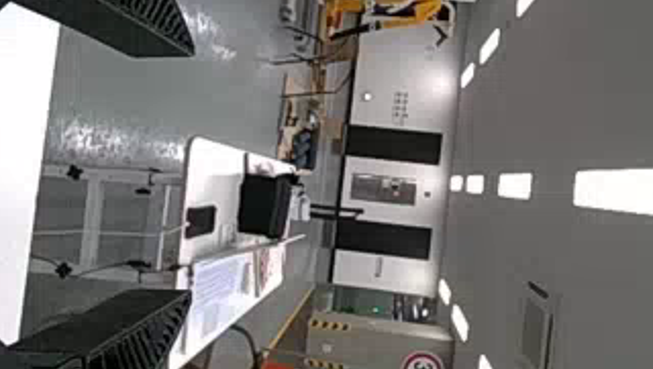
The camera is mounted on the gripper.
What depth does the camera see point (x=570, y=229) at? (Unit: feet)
11.3 feet
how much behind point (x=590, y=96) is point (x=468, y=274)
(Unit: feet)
11.5 feet
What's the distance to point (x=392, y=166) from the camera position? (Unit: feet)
28.0 feet
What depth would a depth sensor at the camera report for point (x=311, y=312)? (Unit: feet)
27.7 feet
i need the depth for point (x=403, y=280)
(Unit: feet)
28.4 feet
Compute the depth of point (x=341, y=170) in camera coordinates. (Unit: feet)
28.3 feet
